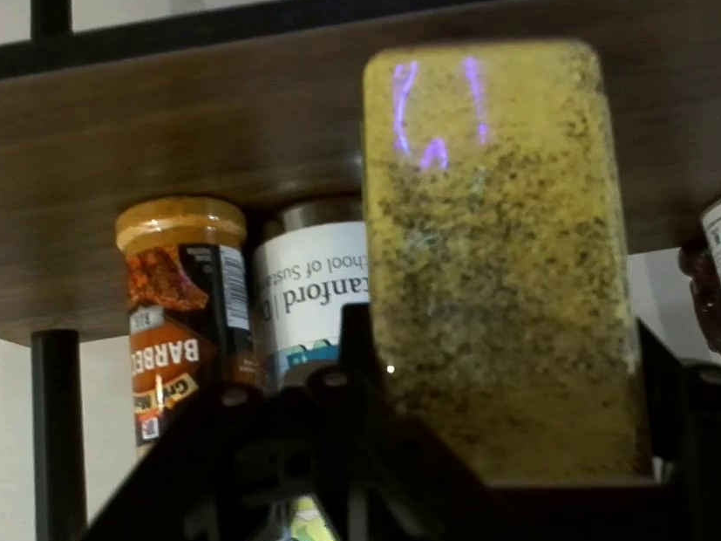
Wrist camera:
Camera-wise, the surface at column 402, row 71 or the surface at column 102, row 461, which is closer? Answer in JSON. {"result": "surface at column 402, row 71"}
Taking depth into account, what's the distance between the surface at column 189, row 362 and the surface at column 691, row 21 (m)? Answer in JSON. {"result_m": 0.207}
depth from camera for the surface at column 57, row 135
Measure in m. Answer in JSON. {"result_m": 0.206}
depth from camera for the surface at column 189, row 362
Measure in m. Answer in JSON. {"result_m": 0.244}
